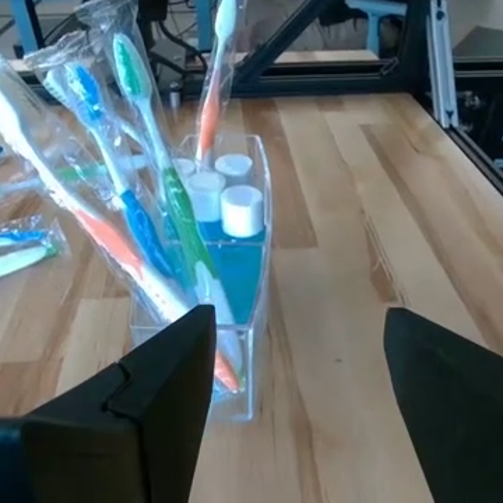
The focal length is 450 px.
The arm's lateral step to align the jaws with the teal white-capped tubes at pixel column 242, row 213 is 0.019 m to the left.
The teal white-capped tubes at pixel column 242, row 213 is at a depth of 0.237 m.
